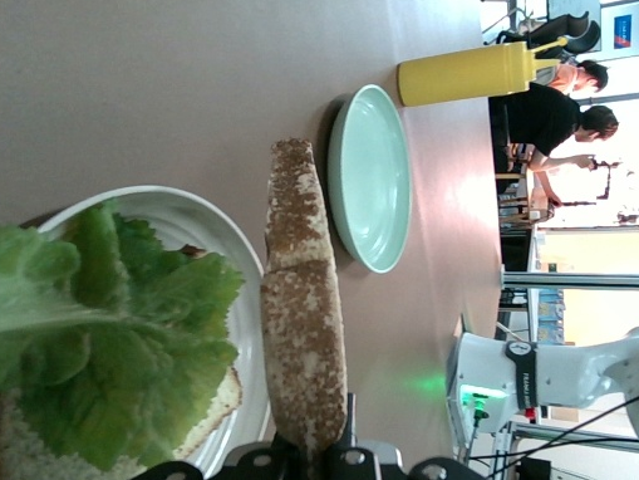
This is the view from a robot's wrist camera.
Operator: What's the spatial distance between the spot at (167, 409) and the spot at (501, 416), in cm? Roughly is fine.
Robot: 83 centimeters.
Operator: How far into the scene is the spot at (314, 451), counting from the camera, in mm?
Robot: 124 millimeters.
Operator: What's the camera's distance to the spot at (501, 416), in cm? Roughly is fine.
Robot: 89 centimeters.
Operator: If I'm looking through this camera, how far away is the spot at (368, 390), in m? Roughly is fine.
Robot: 0.55 meters.
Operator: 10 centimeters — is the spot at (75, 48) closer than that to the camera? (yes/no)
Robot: No.
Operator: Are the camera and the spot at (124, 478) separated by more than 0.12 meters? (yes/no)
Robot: Yes.
